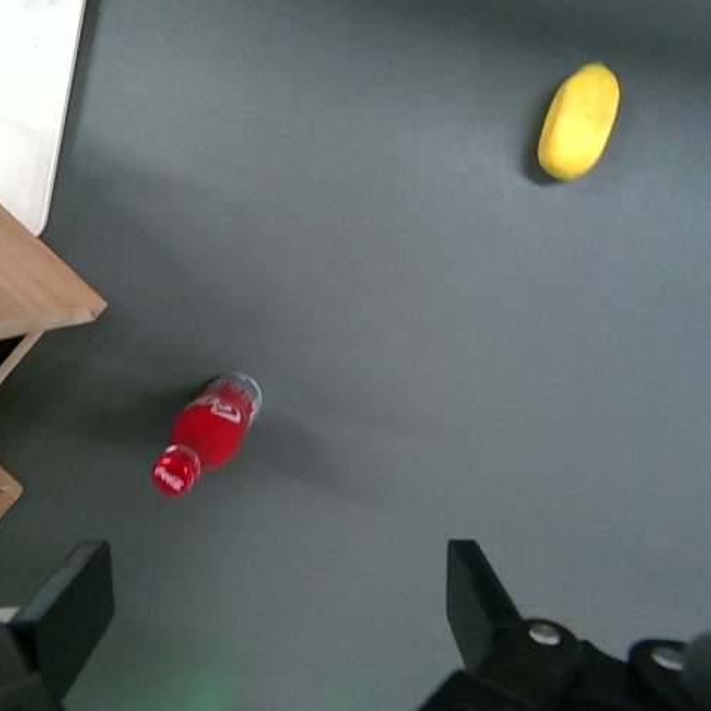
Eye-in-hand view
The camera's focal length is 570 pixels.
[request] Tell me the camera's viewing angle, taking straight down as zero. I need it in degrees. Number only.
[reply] 12
